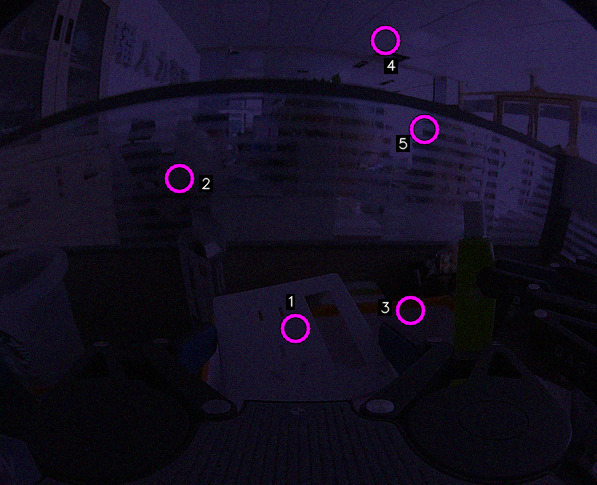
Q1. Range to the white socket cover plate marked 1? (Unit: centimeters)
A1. I'd say 14.4 cm.

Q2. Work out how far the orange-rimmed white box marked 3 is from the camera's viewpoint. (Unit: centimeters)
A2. Depth: 30.9 cm.

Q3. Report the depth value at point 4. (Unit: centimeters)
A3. It's 295.8 cm away.

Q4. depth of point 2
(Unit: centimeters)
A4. Roughly 32.4 cm.

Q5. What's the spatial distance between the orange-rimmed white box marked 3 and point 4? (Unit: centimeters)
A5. Best guess: 428.4 cm.

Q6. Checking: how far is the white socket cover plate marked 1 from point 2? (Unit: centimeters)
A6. About 27.4 cm.

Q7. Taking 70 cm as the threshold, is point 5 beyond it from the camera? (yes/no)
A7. no

